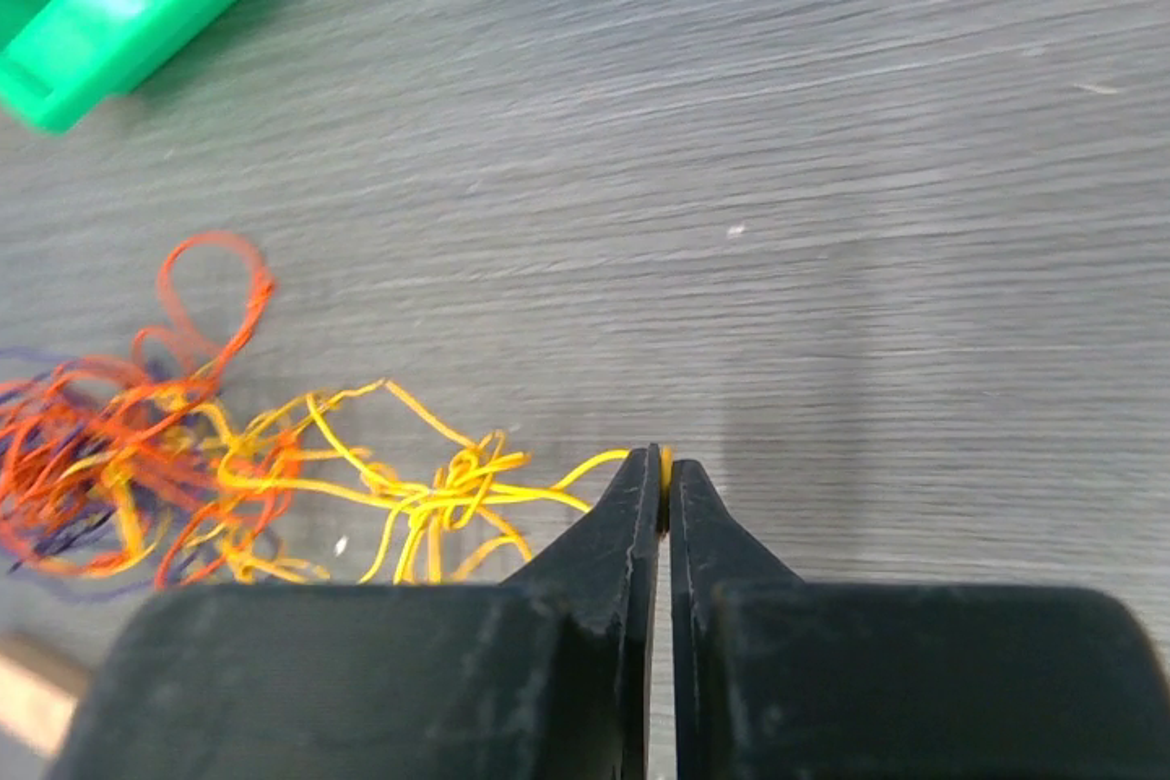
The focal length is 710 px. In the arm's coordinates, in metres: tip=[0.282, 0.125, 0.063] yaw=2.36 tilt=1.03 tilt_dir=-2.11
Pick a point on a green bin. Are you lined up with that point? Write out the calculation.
Green bin: at (73, 49)
Going straight down, the gripper lands at: (736, 470)
Gap right in the picture ≈ -0.238 m
Gap up in the picture ≈ 0.152 m
Picture right, in the arm's axes = (cos(yaw), sin(yaw)) = (cos(2.36), sin(2.36)) = (-0.710, 0.704)
Picture up, in the arm's axes = (-sin(yaw), cos(yaw)) = (-0.704, -0.710)
Move = gap right × picture right + gap up × picture up = -0.238 × (-0.710, 0.704) + 0.152 × (-0.704, -0.710) = (0.062, -0.275) m
Target = tip + move = (0.282, 0.125) + (0.062, -0.275) = (0.344, -0.150) m
Distance to move = √(0.062² + (-0.275)²) = 0.282 m
Lined up (within 0.02 m)? 0.282 ≥ 0.02, so no
